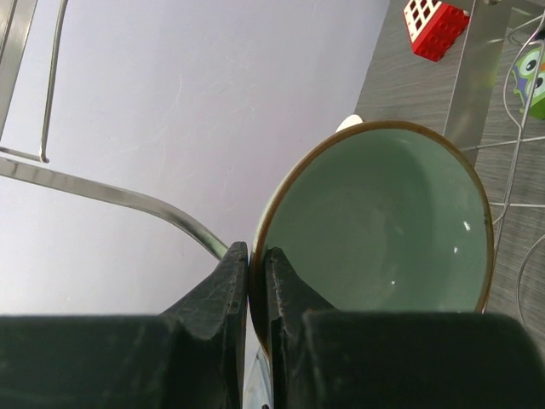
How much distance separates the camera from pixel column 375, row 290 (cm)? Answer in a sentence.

The camera sees pixel column 375, row 290 at a depth of 18.9 cm.

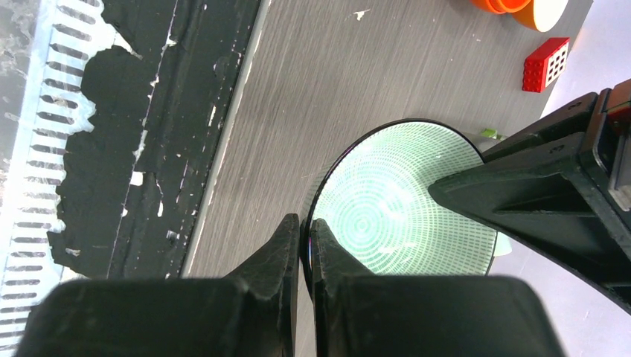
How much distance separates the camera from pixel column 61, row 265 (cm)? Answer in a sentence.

The camera sees pixel column 61, row 265 at a depth of 23.6 cm.

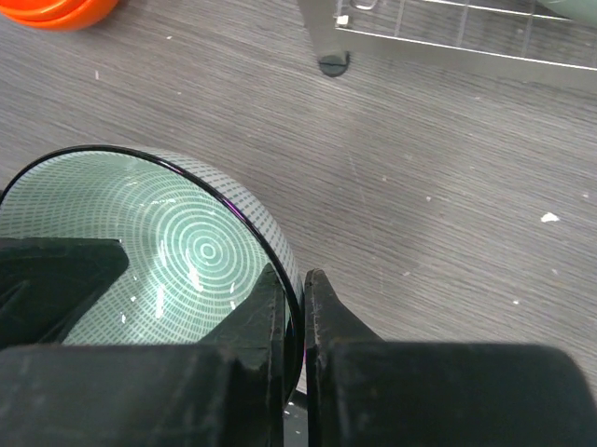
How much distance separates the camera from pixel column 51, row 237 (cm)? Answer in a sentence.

The camera sees pixel column 51, row 237 at a depth of 14.5 cm.

